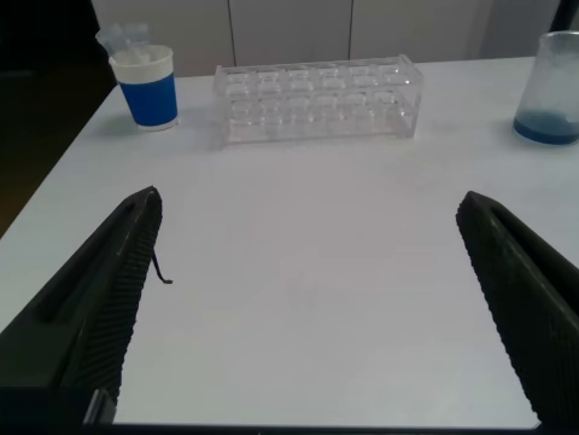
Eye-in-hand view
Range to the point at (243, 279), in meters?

0.318 m.

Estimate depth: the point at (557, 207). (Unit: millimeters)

Somewhere near 376 mm.

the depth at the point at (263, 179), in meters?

It's about 0.420 m away.

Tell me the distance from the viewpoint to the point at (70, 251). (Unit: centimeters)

The point at (70, 251) sits about 34.6 cm away.

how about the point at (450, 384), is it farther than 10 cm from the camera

yes

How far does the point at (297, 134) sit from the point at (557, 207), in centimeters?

Close to 27.9 cm.

